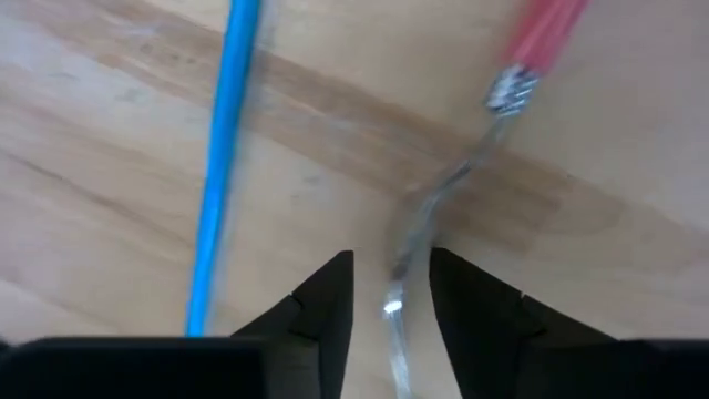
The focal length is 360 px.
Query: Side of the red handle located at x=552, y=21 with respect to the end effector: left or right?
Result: right
